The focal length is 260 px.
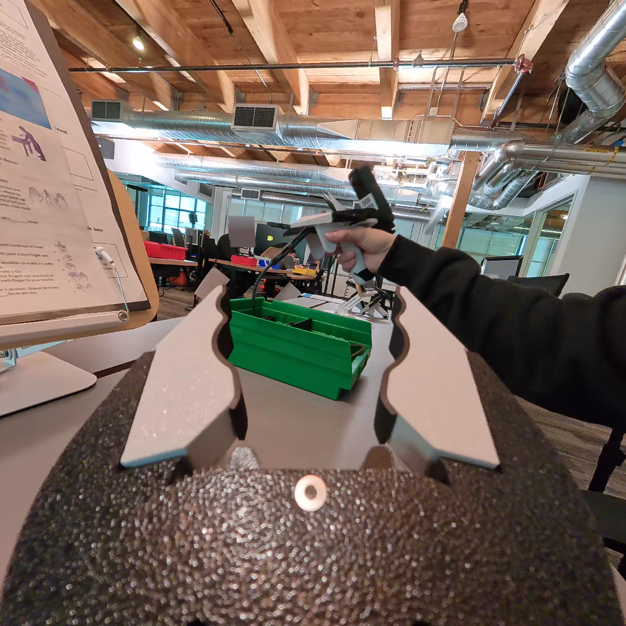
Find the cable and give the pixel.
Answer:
(271, 264)

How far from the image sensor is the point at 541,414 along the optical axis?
234.1 centimetres

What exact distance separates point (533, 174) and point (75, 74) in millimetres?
7024

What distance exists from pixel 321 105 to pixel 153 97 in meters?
2.748

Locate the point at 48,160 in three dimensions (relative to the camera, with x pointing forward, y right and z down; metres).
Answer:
(0.300, -0.303, -0.174)

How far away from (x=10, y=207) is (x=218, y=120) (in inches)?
180.70

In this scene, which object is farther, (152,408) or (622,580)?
(622,580)

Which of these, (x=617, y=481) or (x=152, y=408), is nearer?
(x=152, y=408)

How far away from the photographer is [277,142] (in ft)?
12.600

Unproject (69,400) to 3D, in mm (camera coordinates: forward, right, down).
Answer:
(308, -285, 103)

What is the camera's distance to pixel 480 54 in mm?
2799

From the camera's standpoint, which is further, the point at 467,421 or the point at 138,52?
the point at 138,52

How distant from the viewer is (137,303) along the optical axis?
35.0 cm

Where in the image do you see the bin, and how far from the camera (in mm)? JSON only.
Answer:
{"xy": [298, 352], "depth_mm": 422}

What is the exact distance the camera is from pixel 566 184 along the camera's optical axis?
3.421 meters

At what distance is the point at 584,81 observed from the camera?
201.8 centimetres

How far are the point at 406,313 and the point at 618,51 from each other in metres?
4.495

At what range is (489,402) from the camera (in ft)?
0.237

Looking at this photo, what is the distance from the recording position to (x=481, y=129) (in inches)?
124.76
